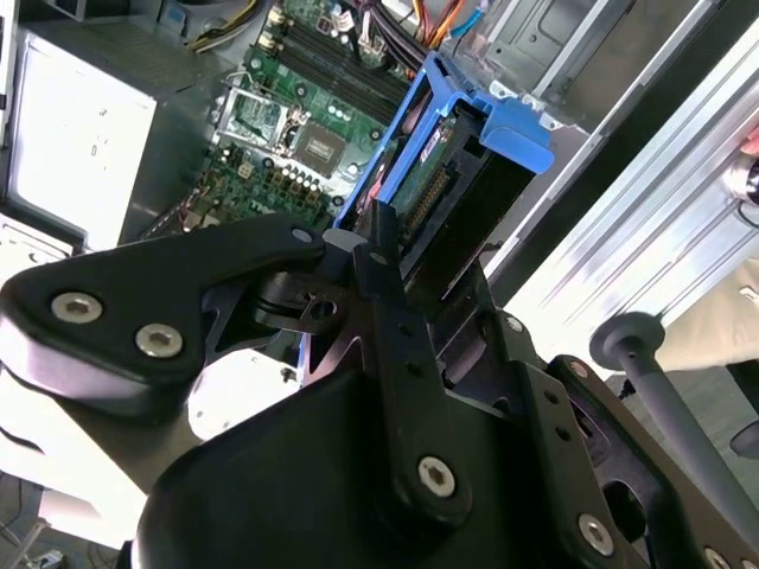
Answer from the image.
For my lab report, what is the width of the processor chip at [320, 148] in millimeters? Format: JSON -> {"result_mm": 41}
